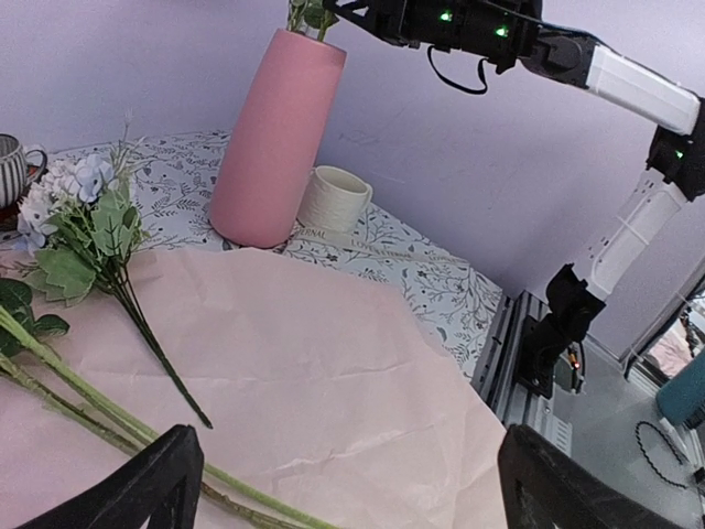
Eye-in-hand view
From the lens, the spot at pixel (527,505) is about 7.6 centimetres away.
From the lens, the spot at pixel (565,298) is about 46.7 centimetres away.
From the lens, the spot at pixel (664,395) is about 55.3 centimetres away.
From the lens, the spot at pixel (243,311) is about 38.2 centimetres away.
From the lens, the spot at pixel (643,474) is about 38.7 centimetres away.
